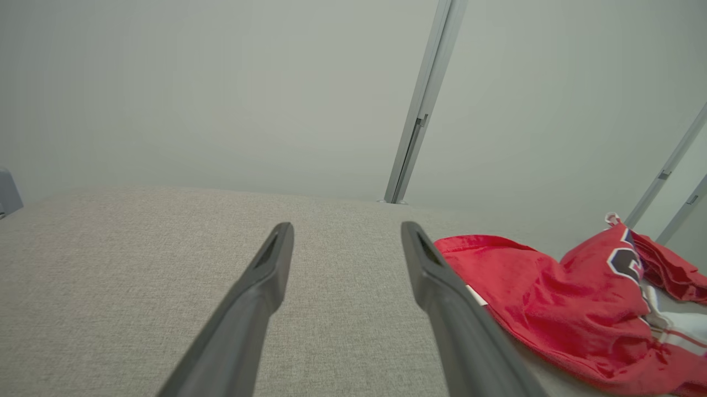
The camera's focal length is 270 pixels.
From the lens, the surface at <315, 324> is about 23 cm away.
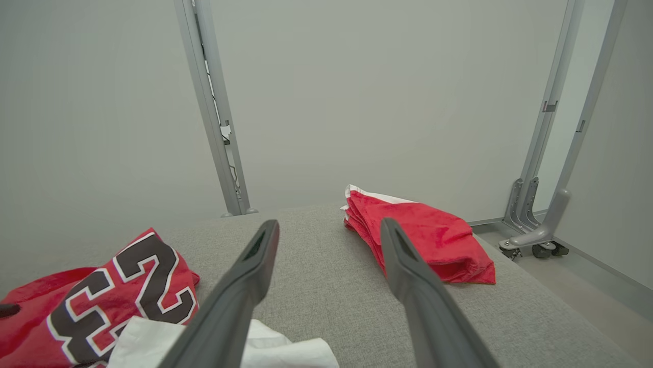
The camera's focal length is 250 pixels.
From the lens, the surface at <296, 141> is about 71 cm away.
